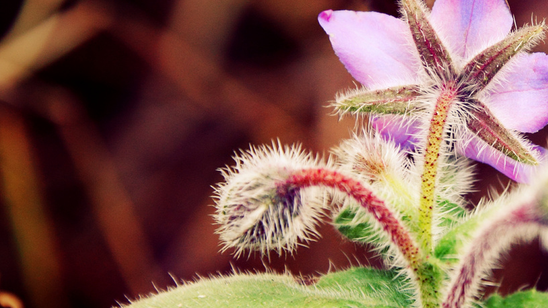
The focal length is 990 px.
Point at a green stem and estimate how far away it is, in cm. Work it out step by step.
Pixel: (431, 167)
Edge pixels: (422, 251), (446, 86)
Size in pixels = sqrt((446 - 422)^2 + (251 - 86)^2) = 167 px
True size: about 1.5 cm
Distance = focal length * true size / size in pixels = 990 * 1.5 / 167 = 8.9 cm
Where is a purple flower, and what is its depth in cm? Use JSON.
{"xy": [455, 68], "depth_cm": 9.3}
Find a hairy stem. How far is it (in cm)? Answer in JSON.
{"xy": [478, 269], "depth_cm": 8.3}
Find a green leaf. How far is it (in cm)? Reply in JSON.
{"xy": [291, 306], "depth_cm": 8.4}
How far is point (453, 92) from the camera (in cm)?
9.2
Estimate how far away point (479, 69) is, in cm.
9.3
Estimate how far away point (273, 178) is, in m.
0.087
